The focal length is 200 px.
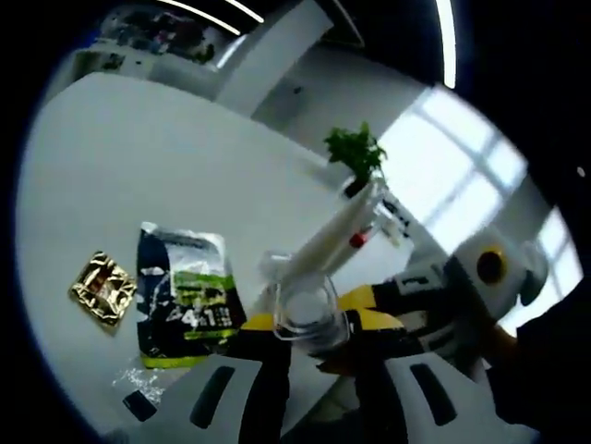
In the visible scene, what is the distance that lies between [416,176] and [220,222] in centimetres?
222.6

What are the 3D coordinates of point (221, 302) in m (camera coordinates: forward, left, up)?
(0.176, 0.097, -0.077)

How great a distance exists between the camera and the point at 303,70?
8.025 feet

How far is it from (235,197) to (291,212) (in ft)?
0.48

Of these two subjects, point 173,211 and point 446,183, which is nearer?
point 173,211

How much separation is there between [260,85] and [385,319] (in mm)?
2940

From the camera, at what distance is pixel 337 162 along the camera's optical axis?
94.7cm

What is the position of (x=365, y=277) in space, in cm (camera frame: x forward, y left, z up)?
(45.7, -12.2, -11.8)

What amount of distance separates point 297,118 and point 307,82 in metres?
0.67

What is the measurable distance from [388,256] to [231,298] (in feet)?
2.19

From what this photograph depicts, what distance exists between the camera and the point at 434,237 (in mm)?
1906

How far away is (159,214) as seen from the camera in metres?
0.19

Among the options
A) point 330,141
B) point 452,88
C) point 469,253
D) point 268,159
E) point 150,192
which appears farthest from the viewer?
point 452,88

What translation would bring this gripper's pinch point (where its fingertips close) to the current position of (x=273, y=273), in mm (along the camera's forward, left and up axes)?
(144, 55, -13)

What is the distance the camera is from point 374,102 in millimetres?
2100

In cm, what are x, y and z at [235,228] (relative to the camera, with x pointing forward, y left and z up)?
(28.0, 11.9, -0.1)

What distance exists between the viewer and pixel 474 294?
0.11 meters

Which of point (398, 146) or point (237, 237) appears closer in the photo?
point (237, 237)

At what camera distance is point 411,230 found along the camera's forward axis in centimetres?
204.1

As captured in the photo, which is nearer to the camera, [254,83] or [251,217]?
[251,217]

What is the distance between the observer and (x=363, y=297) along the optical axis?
13.2cm

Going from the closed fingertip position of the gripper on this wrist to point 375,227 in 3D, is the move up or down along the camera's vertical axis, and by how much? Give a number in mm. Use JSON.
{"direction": "up", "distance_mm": 52}

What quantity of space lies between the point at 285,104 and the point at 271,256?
3101 millimetres

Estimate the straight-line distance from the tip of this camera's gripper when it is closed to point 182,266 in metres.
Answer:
0.14

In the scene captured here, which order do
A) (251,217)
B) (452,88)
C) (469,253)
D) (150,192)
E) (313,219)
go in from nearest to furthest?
(469,253)
(150,192)
(251,217)
(313,219)
(452,88)

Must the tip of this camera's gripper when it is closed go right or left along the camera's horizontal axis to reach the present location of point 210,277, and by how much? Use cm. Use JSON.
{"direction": "left", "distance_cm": 11.2}

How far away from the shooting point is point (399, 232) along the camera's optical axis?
118.0 centimetres
